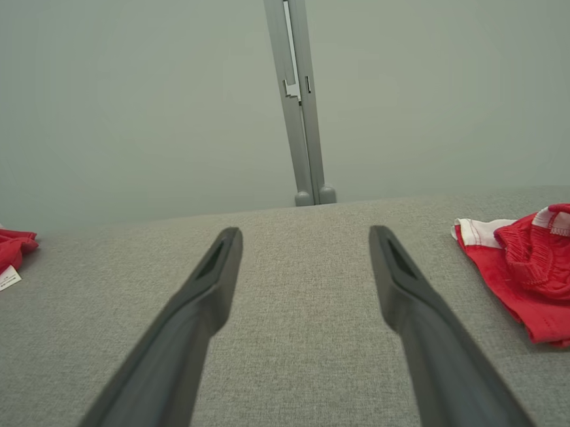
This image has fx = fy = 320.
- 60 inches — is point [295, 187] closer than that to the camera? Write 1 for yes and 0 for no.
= 1
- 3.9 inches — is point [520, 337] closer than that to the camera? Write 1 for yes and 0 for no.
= 0
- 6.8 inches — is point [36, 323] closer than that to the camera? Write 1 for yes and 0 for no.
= 0
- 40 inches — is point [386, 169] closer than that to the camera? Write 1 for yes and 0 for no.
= 1
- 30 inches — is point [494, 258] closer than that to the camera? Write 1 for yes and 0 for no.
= 1
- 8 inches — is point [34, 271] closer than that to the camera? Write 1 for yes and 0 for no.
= 0
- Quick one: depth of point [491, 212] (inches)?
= 14.2
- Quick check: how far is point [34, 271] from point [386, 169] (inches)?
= 24.8
